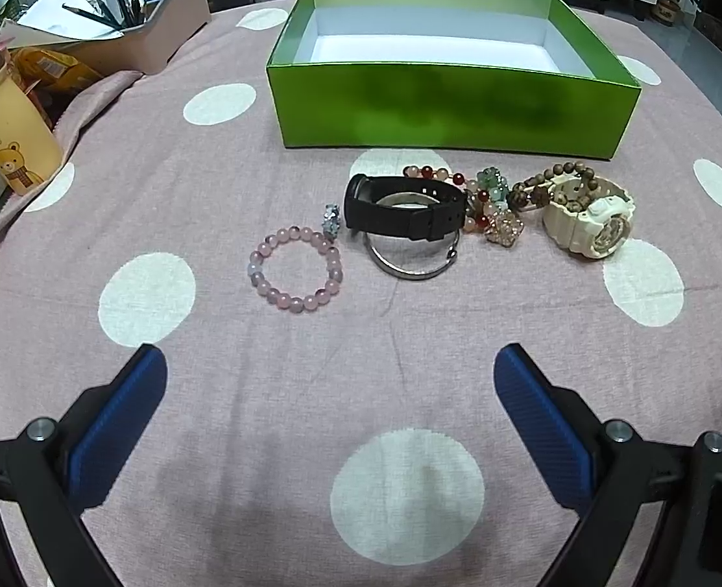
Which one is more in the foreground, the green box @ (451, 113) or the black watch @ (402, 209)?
black watch
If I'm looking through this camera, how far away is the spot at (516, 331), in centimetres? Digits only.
21.3
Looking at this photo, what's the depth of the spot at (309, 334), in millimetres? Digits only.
216
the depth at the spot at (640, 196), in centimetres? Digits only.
25.8
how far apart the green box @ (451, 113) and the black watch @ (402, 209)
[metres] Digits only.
0.098
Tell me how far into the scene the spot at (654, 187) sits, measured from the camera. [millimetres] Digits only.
262
